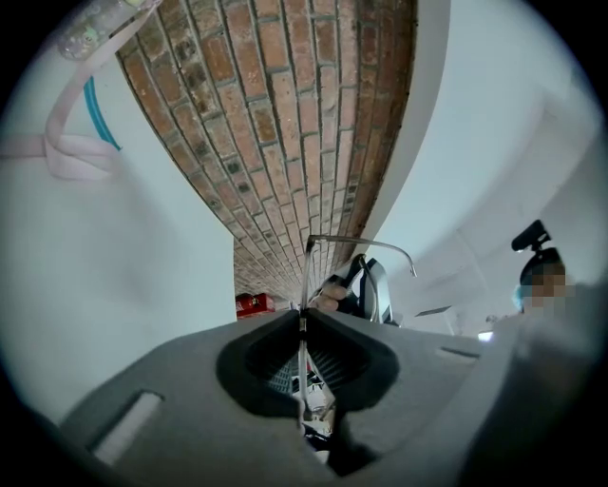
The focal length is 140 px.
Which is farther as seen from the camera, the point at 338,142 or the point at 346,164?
the point at 346,164

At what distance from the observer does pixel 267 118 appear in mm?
288

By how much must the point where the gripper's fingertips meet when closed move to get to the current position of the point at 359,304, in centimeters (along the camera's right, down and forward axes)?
(5.5, 1.7, 3.9)

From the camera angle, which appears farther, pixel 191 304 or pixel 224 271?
pixel 224 271

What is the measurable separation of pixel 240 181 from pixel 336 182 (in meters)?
0.35

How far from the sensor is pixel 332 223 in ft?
2.52

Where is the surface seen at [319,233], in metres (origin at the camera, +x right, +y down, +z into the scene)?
(0.092, -0.052, 0.826)

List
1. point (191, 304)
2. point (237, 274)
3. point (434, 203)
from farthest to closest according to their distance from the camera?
point (237, 274), point (434, 203), point (191, 304)

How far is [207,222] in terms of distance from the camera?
43.1 cm

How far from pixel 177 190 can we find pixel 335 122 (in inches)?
18.89

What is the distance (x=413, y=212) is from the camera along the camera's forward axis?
22.61 inches

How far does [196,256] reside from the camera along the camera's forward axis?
1.139 feet

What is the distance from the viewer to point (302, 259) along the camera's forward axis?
41.51 inches

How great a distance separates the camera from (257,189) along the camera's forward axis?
0.46m

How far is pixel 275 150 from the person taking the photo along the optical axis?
1.211 ft

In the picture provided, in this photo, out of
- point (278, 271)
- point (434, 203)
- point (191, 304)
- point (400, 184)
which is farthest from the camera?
point (278, 271)

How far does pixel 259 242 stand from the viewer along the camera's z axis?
723 mm

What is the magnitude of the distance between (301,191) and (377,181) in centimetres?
35.8

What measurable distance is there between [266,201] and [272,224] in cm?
14.4

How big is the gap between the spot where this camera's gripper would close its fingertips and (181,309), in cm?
33.5

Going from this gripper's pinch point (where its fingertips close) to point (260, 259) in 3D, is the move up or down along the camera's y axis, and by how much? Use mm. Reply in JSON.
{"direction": "down", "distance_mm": 53}

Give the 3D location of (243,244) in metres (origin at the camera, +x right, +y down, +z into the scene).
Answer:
(-0.307, 0.013, 0.701)

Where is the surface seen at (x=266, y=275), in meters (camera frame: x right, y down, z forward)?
(-0.302, 0.267, 1.123)

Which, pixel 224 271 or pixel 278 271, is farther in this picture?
pixel 278 271

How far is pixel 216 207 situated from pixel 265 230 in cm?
24.8

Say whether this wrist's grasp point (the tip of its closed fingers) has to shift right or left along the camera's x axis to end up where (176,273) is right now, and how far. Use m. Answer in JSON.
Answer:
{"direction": "left", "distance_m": 0.302}

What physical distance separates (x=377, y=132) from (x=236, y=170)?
478mm
